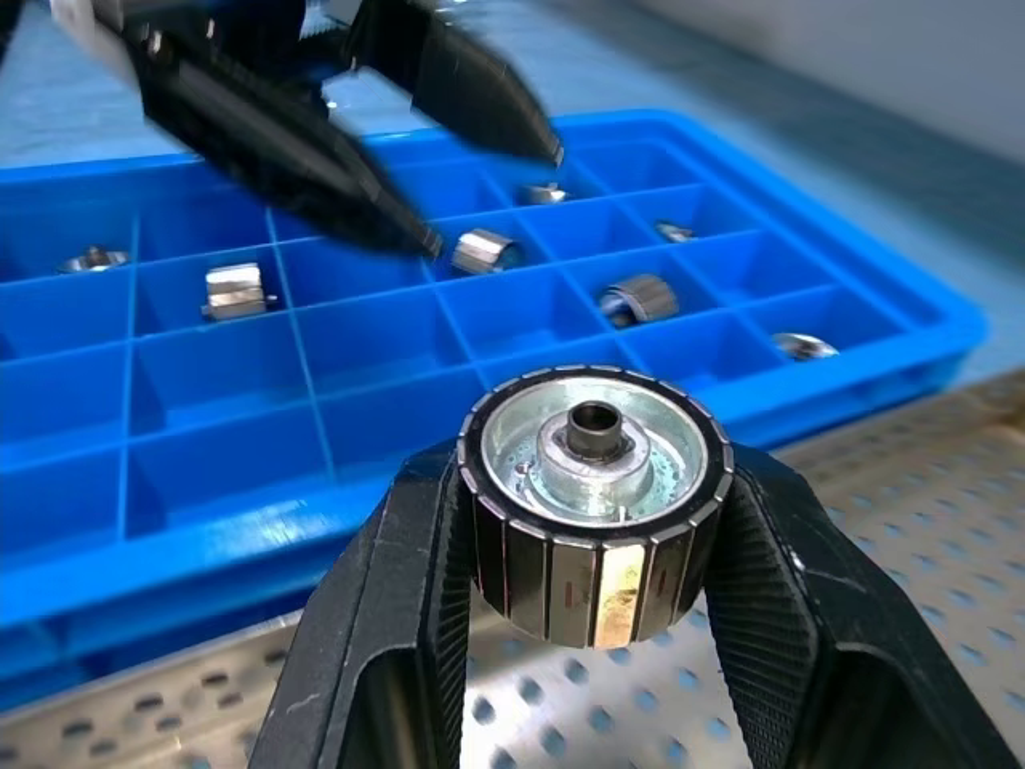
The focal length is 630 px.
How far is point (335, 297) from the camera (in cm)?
28.0
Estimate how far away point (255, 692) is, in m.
0.160
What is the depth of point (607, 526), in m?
0.074
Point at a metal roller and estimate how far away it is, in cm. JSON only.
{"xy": [596, 471], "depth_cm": 7.8}
